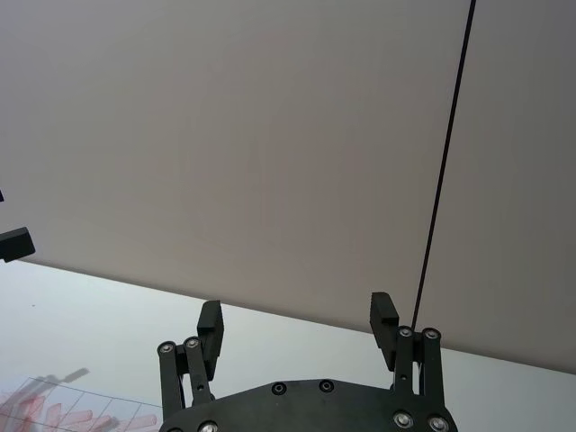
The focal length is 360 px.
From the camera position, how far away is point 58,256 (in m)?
0.596

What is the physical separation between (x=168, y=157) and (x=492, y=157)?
0.408m

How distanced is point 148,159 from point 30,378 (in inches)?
11.60

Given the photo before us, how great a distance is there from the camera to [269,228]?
0.482 m

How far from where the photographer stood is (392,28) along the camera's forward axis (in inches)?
14.77

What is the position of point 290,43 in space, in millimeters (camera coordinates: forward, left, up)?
(411, -1, 202)

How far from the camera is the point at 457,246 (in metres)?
0.425

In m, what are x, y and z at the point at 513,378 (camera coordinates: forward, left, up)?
(0.418, -0.267, -0.194)

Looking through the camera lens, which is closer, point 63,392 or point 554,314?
point 63,392

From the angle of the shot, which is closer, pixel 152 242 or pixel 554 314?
pixel 554 314

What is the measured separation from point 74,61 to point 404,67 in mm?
433

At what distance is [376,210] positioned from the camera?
1.438 feet

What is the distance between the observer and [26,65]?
1.628ft

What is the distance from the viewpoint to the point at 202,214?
0.502 m

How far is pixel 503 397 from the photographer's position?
394 mm

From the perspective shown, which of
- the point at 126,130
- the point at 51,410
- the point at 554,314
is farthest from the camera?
the point at 126,130

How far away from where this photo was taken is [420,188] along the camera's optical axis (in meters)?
0.418

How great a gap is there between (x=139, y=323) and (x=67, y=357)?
0.084 metres

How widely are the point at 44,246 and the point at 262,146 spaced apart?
0.433 metres

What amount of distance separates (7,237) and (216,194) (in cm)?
26.4

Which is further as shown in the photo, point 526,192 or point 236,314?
point 236,314

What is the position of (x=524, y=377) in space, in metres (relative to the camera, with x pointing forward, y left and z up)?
(0.421, -0.282, -0.194)

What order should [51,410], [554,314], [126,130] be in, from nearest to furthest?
[51,410] < [554,314] < [126,130]
